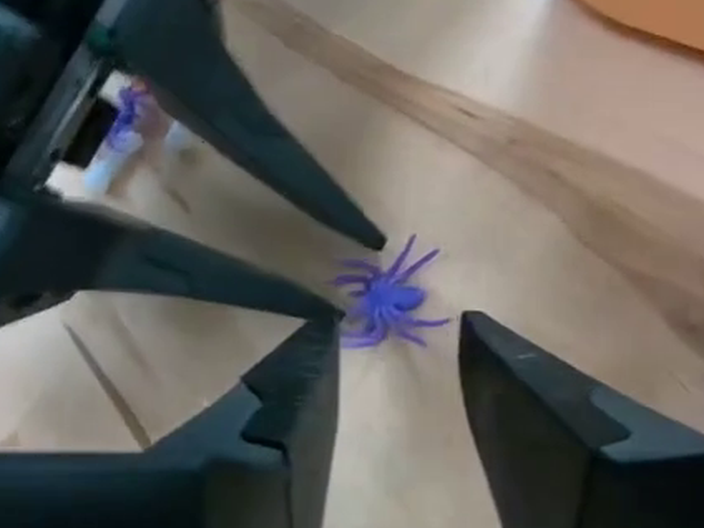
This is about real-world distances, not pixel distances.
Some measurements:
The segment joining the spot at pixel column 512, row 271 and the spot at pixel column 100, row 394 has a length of 12.5cm.
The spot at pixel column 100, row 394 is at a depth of 16.4cm.
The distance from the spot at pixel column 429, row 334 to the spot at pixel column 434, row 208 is 3.4cm.
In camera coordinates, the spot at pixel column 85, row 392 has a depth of 16.6cm.
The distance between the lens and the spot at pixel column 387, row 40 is 16.9cm.
